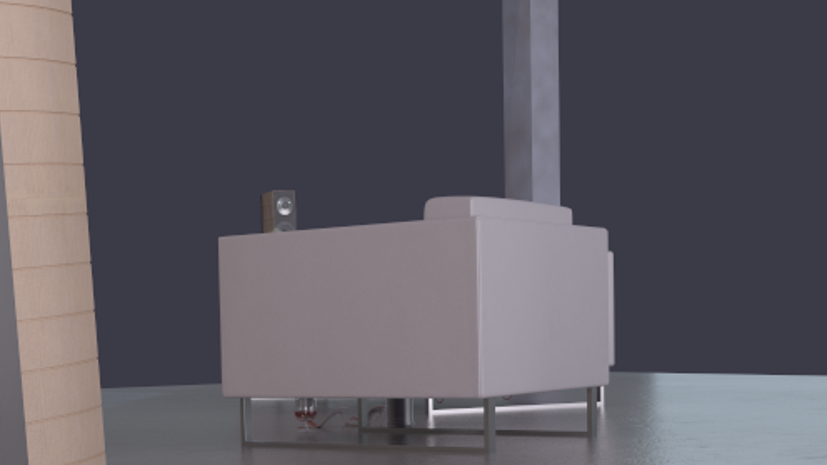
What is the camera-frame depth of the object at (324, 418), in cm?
601.1
